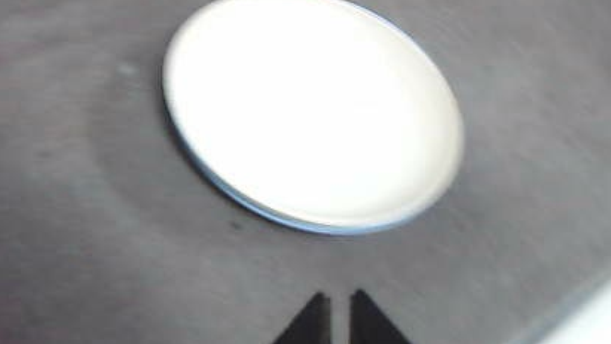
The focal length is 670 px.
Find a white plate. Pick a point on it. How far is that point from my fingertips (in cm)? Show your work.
Where the fingertips would meet: pixel (346, 311), depth ≈ 12.3 cm
White plate: pixel (312, 107), depth ≈ 48.3 cm
Forward = object depth − fingertip depth = 48.3 − 12.3 = 36.0 cm
Right of the fingertips ≈ -2.1 cm
Down from the fingertips ≈ -5.9 cm
Straight-line distance = √(forward² + right² + down²) = √(36.0² + (-2.1)² + (-5.9)²) = 36.5 cm
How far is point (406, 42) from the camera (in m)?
0.530
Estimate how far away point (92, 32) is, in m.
0.477
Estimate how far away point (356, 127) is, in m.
0.480
